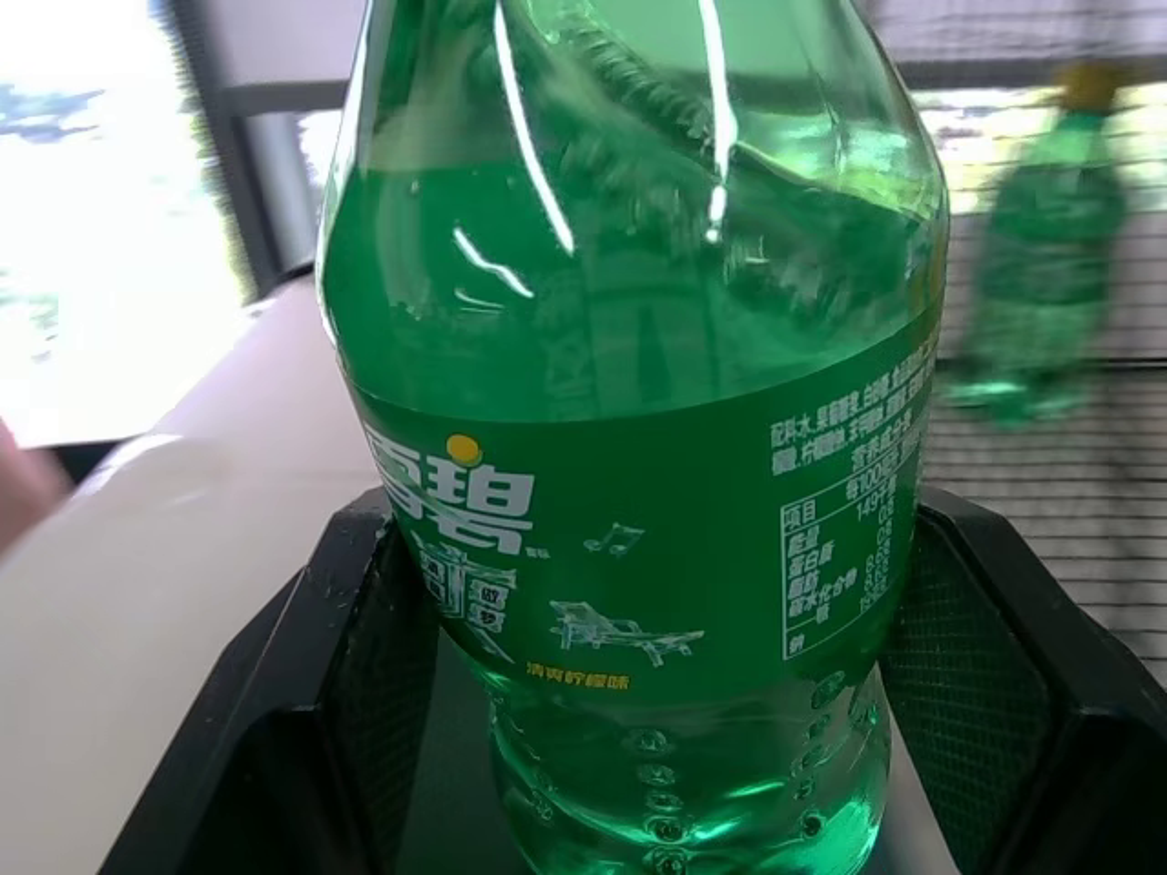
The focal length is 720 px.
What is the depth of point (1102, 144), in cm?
29.5
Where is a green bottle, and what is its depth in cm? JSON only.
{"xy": [642, 597], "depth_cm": 6.1}
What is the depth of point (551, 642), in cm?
6.5
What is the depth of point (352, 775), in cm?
6.0
